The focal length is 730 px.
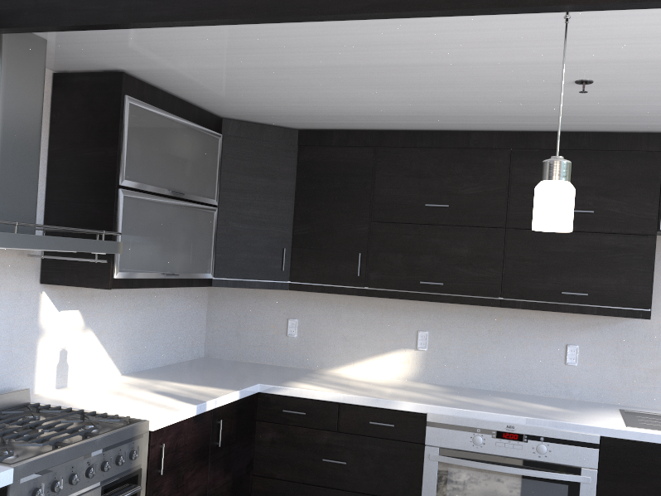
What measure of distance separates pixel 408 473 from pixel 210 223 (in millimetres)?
1626

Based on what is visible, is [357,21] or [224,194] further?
[224,194]

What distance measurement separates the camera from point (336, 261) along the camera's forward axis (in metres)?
4.07

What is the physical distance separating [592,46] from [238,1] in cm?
113

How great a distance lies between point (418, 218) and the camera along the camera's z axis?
12.9 ft

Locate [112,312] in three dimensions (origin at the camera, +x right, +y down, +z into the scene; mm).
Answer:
(-1099, 324, 3689)

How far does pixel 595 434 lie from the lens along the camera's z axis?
130 inches

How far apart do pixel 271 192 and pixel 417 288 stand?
3.18 feet

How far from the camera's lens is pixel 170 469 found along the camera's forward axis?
2.99 m

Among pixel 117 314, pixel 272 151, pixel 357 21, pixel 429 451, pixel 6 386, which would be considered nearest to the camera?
pixel 357 21

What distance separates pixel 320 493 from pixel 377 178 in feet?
5.52

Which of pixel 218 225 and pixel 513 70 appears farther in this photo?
pixel 218 225

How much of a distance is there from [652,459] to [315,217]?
207cm

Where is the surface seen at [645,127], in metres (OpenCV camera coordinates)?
(1.50, -0.57, 3.52)

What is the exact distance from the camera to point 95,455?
8.20 ft

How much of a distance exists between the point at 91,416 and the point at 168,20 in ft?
5.21

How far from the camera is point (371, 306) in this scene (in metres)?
4.33

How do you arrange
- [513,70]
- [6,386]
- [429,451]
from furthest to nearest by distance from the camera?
[429,451] → [6,386] → [513,70]

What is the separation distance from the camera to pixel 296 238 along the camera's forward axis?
4143 mm

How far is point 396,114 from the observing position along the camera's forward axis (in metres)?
3.60

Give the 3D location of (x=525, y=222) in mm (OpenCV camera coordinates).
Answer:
(998, -128, 3763)

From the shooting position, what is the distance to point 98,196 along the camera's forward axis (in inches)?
122

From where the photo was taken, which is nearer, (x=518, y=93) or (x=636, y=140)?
(x=518, y=93)
